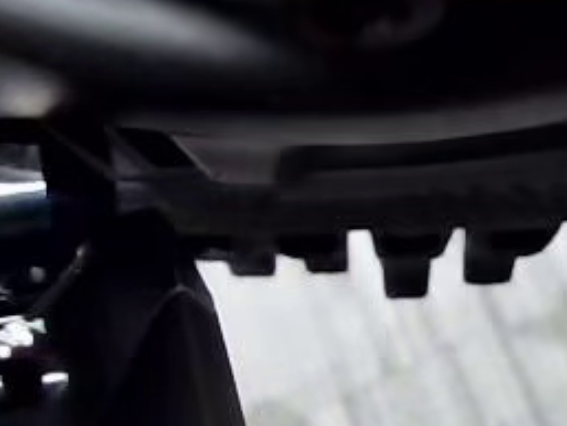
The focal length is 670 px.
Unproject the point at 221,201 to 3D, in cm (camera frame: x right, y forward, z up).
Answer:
(-0.7, 7.3, 0.1)

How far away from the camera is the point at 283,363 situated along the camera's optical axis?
0.709m

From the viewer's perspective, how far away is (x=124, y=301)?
0.061 m

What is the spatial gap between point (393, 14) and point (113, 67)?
0.074 ft

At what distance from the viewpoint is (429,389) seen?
629 mm

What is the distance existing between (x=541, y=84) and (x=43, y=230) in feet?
0.145

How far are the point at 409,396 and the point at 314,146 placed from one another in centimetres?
61.6

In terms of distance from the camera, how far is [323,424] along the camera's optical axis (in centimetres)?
67.7

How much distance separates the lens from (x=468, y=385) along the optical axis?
61.2cm

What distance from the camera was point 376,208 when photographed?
7.5cm

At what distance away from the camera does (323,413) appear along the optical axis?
2.228ft

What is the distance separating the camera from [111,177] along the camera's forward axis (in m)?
0.066

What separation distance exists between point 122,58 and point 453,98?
2.8cm

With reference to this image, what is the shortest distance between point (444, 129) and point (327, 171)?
12 mm

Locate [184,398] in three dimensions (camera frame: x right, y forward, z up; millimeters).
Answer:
(-10, 65, -19)

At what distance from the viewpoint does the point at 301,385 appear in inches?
27.38

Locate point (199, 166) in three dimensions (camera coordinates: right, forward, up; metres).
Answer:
(-0.008, 0.067, 0.004)
